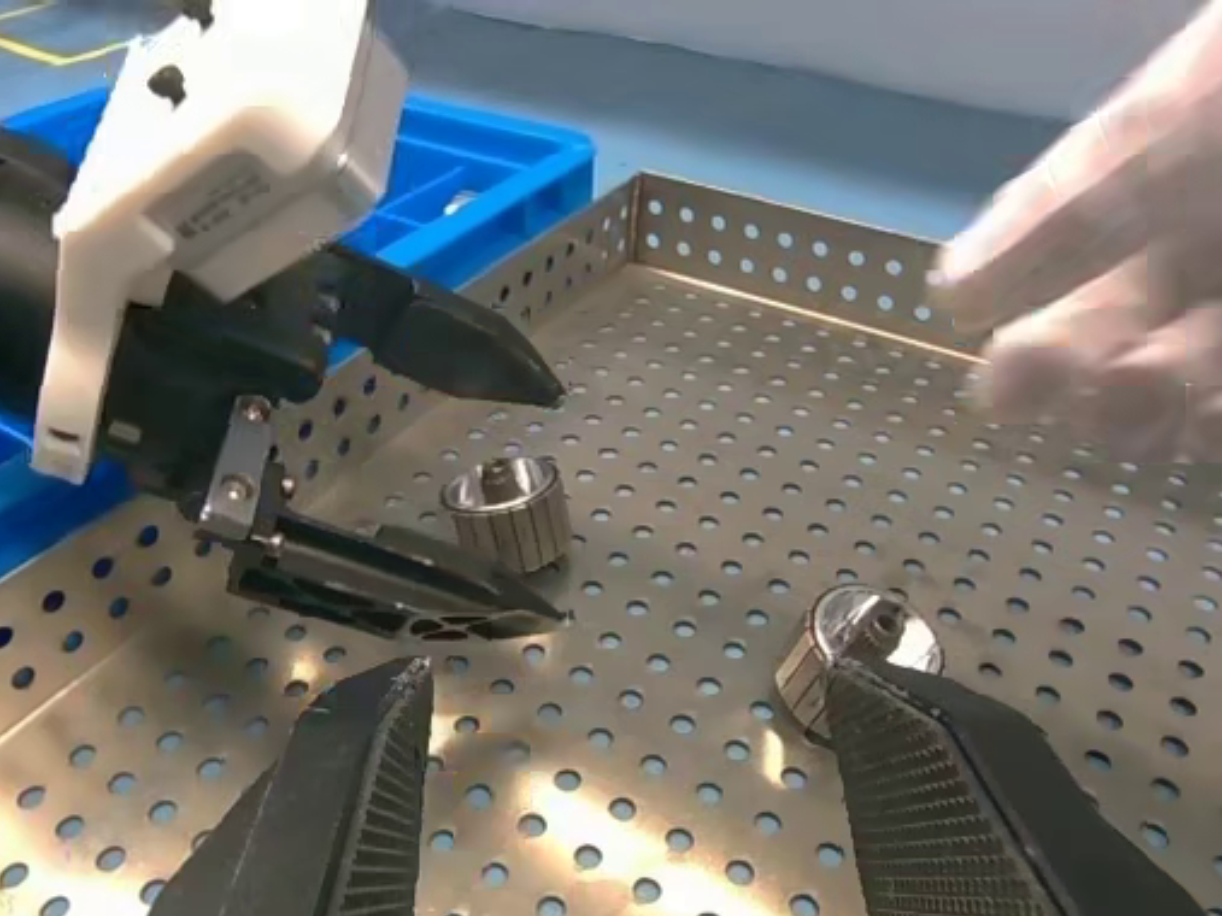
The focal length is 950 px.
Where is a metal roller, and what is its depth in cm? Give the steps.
Pixel: (507, 505)
Edges: (488, 461), (539, 570)
Size in the image = sqrt((539 - 488)^2 + (570 - 461)^2) = 120 px
True size: about 3.7 cm
Depth = focal length * true size / size in the image = 950 * 3.7 / 120 = 29.3 cm
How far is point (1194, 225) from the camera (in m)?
0.149
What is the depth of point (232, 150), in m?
0.138
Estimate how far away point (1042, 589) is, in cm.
29.8
